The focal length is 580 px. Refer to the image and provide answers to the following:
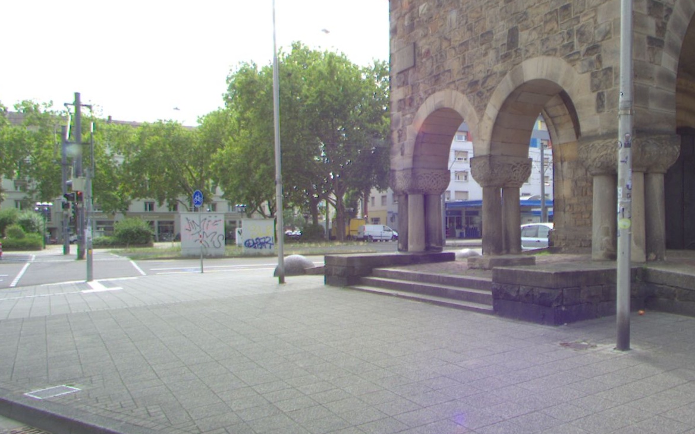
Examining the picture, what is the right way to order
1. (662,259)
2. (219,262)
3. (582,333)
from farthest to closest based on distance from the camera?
(219,262) > (662,259) > (582,333)

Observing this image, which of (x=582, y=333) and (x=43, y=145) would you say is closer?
(x=582, y=333)

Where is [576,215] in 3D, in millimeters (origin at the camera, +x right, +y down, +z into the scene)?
(6362, -50, 15526)

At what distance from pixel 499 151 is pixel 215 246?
72.3ft

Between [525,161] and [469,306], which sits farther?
[525,161]

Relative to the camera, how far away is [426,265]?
42.0 ft

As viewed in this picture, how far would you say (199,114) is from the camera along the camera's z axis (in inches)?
3234

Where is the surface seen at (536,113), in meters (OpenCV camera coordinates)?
(3.60, -1.91, 10.78)

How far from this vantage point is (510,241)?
11038mm

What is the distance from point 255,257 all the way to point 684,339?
25569 mm

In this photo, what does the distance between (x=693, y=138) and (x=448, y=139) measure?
20.2 feet

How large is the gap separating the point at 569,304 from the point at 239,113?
229 ft

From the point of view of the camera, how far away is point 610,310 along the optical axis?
7330 mm

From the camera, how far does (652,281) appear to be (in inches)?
298

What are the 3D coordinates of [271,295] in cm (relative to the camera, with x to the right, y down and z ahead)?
(-146, 149, 1181)

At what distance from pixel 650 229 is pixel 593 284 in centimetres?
176

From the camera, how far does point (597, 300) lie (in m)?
7.22

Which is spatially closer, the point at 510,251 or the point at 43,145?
the point at 510,251

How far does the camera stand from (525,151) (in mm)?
11040

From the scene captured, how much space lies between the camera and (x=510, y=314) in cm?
765

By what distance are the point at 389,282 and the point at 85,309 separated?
543 centimetres

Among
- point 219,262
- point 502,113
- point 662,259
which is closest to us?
point 662,259

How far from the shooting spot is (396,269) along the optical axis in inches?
473
